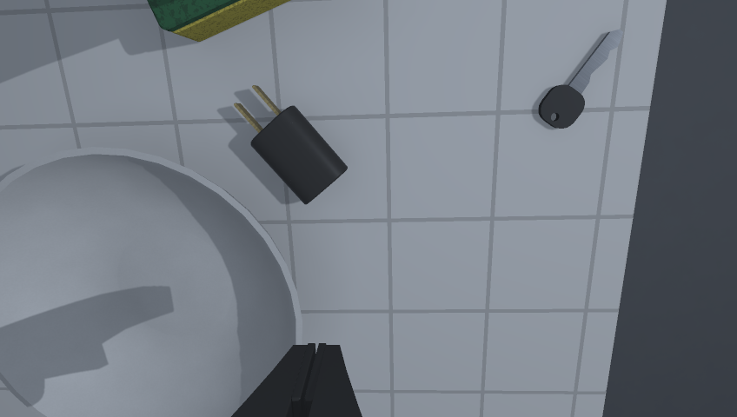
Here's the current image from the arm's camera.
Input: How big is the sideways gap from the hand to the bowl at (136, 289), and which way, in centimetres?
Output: left: 12.2
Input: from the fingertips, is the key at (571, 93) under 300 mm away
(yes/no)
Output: yes
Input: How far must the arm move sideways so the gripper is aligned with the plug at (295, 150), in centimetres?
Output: left: 2.2
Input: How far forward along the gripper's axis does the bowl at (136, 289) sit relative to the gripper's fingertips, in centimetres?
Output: 9.4
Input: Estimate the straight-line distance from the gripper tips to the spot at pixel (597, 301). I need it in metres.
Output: 0.173
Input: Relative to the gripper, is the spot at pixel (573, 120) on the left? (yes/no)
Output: no
